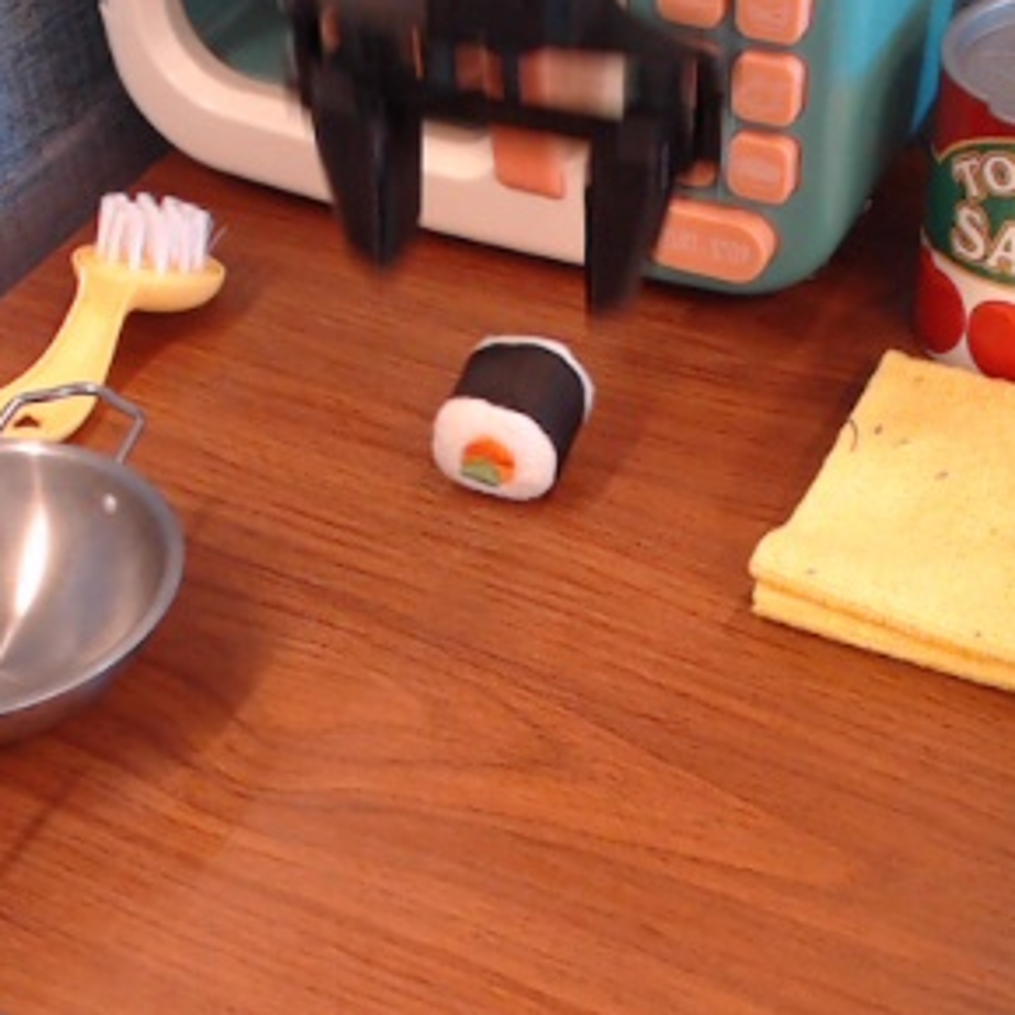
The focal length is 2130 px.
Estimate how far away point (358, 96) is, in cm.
46.7
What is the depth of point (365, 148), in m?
0.477
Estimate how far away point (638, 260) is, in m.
0.479
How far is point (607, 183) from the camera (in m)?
0.465
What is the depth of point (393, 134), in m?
0.495
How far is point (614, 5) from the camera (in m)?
0.461
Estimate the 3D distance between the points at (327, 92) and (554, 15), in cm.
5.6
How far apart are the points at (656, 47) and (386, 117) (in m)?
0.068
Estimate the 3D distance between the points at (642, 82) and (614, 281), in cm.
4.5
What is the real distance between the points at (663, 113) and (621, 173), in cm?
1.5
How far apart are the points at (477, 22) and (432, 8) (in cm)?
1.0
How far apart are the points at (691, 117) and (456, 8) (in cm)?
5.5
